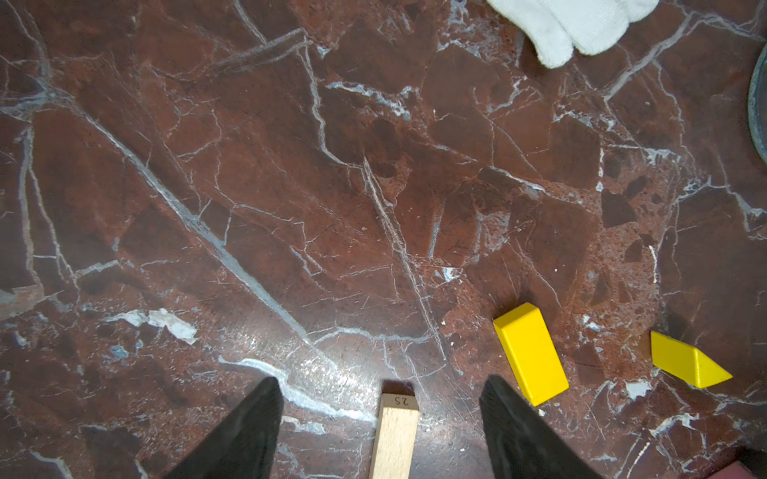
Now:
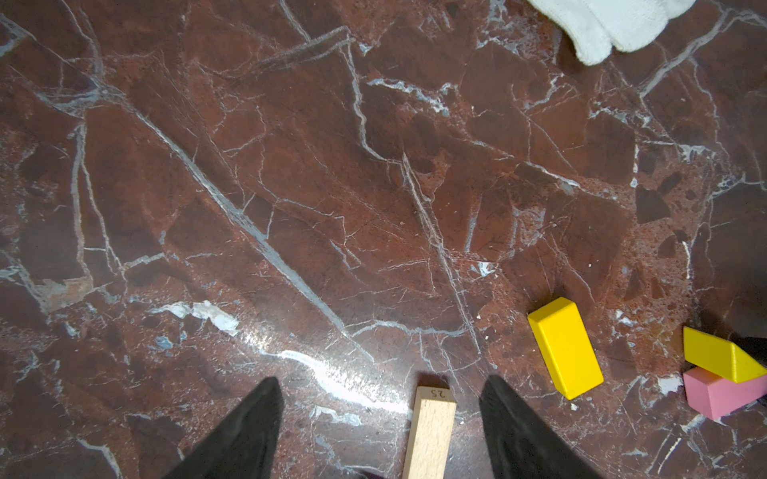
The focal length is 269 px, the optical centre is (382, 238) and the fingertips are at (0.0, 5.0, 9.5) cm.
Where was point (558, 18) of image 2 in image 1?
[518, 20]
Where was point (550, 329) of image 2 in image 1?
[514, 335]
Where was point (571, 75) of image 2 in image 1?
[534, 78]
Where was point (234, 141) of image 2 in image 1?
[189, 145]
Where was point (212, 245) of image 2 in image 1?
[168, 252]
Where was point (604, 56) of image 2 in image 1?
[565, 59]
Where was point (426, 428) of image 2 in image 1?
[388, 437]
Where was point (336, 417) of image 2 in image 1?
[299, 426]
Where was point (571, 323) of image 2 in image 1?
[535, 328]
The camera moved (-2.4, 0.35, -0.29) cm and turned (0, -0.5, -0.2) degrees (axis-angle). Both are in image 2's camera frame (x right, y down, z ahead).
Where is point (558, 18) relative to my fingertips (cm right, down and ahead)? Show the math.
Same point in image 1: (518, 20)
Lens distortion: small
Corrected for the turn = (518, 20) rotated by (0, 0.5, 0.2) degrees = (522, 20)
Shift in x = 522 - 558 = -36 px
Pixels from centre = 522 - 382 = 140 px
Depth = (focal length * move right - pixels from centre * move ahead) / shift = (269 * (-2.4) - 140 * (-0.29)) / (-36) = (-645.6 - (-40.6)) / (-36) = -605 / (-36) = 16.8 cm
Right of the camera ≈ 11.0 cm
Down from the camera ≈ -12.9 cm
Offset = (right, down, depth) - fingertips = (11.0, -12.9, 16.8) - (0.0, 5.0, 9.5) = (11.0, -17.9, 7.3) cm
Between the fingers? no
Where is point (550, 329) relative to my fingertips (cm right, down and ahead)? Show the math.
Same point in image 1: (514, 335)
Lens distortion: small
Corrected for the turn = (514, 335) rotated by (0, 0.5, 0.2) degrees = (517, 336)
Shift in x = 517 - 550 = -33 px
Pixels from centre = 517 - 382 = 135 px
Depth = (focal length * move right - pixels from centre * move ahead) / shift = (269 * (-2.4) - 135 * (-0.29)) / (-33) = (-645.6 - (-39.15)) / (-33) = -606.45 / (-33) = 18.4 cm
Right of the camera ≈ 11.5 cm
Down from the camera ≈ 5.9 cm
Offset = (right, down, depth) - fingertips = (11.5, 5.9, 18.4) - (0.0, 5.0, 9.5) = (11.5, 0.9, 8.9) cm
Between the fingers? no
